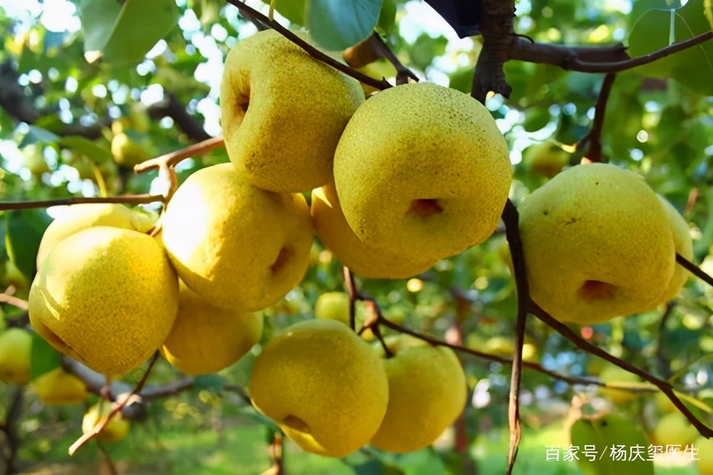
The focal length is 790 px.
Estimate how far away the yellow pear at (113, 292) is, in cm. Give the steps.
Edge pixels: (109, 226), (109, 377)
Real size ~ 7.3 cm
Size in pixels = 377 - 226 = 151 px
Depth = focal length * real size / size in pixels = 790 * 7.3 / 151 = 38.2 cm
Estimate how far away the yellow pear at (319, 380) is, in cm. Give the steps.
Edge pixels: (268, 342), (376, 433)
Real size ~ 8.1 cm
Size in pixels = sqrt((376 - 268)**2 + (433 - 342)**2) = 141 px
Depth = focal length * real size / size in pixels = 790 * 8.1 / 141 = 45.4 cm
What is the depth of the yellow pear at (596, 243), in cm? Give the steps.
Edge pixels: (594, 163), (594, 324)
Real size ~ 8.3 cm
Size in pixels = 324 - 163 = 161 px
Depth = focal length * real size / size in pixels = 790 * 8.3 / 161 = 40.7 cm
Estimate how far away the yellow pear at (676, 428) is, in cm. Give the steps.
Edge pixels: (653, 433), (698, 433)
Real size ~ 4.4 cm
Size in pixels = 698 - 653 = 45 px
Depth = focal length * real size / size in pixels = 790 * 4.4 / 45 = 77.2 cm
